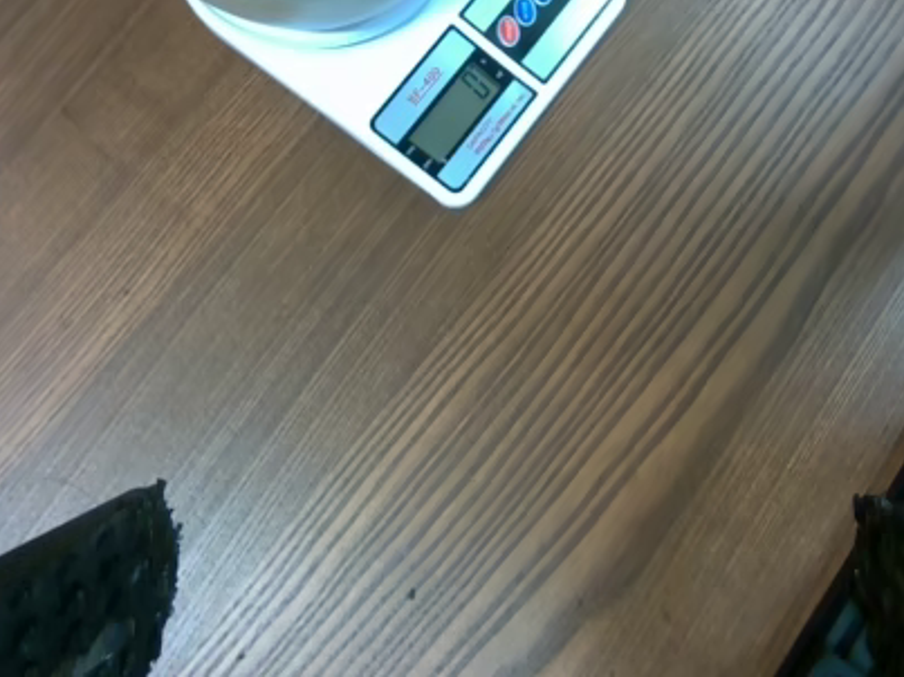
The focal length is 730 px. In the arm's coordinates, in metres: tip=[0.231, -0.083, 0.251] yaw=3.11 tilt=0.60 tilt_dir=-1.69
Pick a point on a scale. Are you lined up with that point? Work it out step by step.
Scale: at (440, 79)
Where the gripper would land if lowered vertically: (493, 418)
Offset right in the image ≈ -0.029 m
Offset up in the image ≈ 0.164 m
Image right, in the arm's axes = (cos(yaw), sin(yaw)) = (cos(3.11), sin(3.11)) = (-1.000, 0.032)
Image up, in the arm's axes = (-sin(yaw), cos(yaw)) = (-0.032, -1.000)
Move = offset right · image right + offset up · image up = -0.029 · (-1.000, 0.032) + 0.164 · (-0.032, -1.000) = (0.024, -0.165) m
New position = tip + move = (0.231, -0.083) + (0.024, -0.165) = (0.255, -0.248) m
Distance to move = √(0.024² + (-0.165)²) = 0.167 m
Lined up (within 0.02 m)? 0.167 ≥ 0.02, so no
